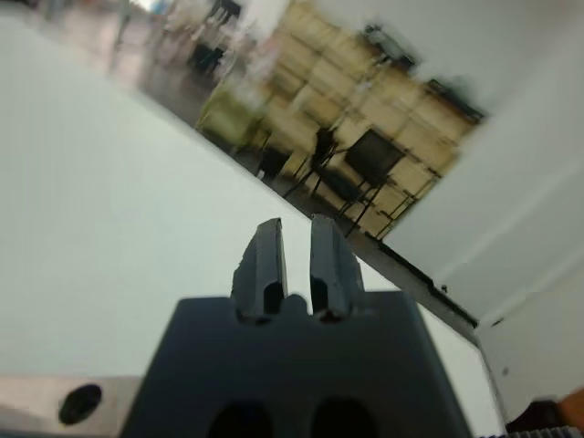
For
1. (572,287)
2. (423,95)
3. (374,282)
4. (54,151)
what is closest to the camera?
(54,151)

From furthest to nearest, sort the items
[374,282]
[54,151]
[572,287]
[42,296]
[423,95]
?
[423,95] > [572,287] > [374,282] > [54,151] > [42,296]

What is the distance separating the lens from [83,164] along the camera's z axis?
361mm

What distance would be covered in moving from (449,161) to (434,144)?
214 mm

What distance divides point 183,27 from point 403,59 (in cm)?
271.9

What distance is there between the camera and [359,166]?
97.18 inches

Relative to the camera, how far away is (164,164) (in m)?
0.470

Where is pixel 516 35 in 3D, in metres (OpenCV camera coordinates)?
(1.873, -1.731, 2.273)

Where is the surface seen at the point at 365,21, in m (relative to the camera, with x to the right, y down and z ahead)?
(0.627, -2.086, 2.635)

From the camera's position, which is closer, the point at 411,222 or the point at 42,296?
the point at 42,296

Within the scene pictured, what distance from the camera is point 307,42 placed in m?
2.852

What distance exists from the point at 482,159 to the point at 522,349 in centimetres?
166.7

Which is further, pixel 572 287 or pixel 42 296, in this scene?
pixel 572 287

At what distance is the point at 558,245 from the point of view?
2.380 m

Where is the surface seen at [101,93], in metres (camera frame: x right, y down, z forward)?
(-0.403, -0.284, 0.539)

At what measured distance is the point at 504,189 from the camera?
2.437 metres

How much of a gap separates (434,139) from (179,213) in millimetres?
2734

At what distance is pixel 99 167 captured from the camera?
374 mm

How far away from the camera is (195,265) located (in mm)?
341

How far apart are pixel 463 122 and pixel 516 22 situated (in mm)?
897

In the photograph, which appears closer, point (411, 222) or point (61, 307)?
point (61, 307)

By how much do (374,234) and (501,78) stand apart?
1.820 meters

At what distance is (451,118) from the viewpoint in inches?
101.85
